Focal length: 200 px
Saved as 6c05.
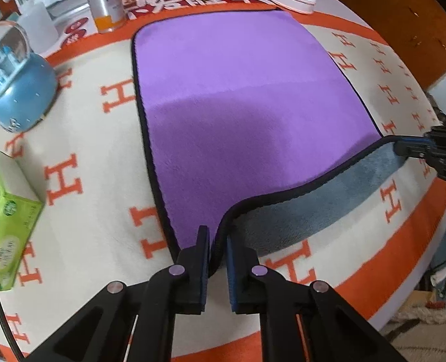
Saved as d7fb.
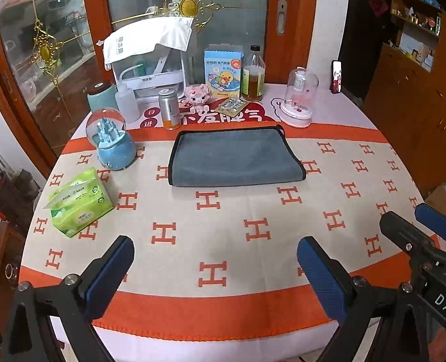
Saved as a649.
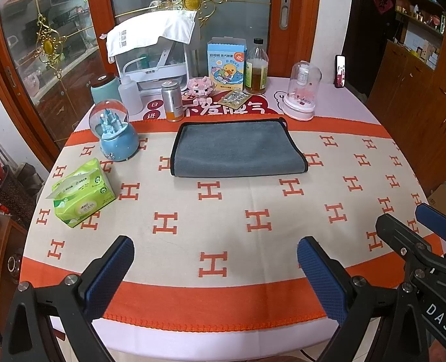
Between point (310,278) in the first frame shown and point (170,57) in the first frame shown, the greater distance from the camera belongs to point (170,57) in the first frame shown.
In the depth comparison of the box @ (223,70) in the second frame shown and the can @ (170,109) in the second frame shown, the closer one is the can.
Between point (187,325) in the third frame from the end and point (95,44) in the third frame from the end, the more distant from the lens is point (95,44) in the third frame from the end.
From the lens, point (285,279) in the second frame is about 11.8 in away.
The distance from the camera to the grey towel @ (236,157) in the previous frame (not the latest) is 18.0 in.
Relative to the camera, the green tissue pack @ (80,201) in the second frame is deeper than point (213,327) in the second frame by 2.7 in.
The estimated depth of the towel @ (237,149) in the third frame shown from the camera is 18.0 in.
